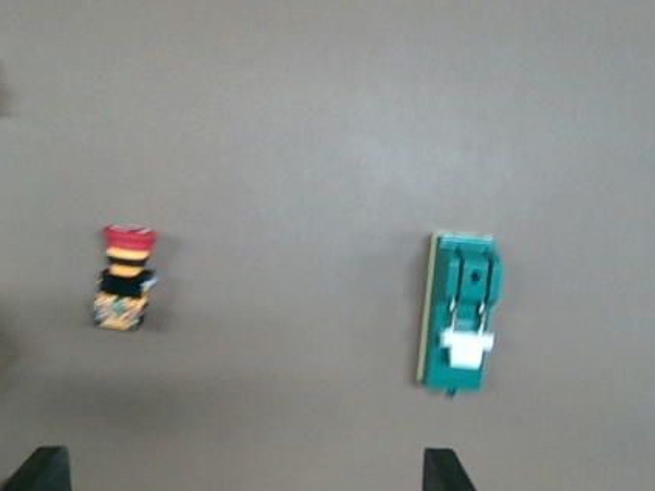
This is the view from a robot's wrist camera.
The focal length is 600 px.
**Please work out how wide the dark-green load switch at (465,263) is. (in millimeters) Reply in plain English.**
The width of the dark-green load switch at (465,263) is 51 millimeters.

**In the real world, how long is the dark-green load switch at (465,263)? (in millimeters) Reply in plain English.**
The longest side of the dark-green load switch at (465,263) is approximately 125 millimeters.

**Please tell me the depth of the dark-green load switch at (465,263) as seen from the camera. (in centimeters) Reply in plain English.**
The dark-green load switch at (465,263) is at a depth of 43.1 centimeters.

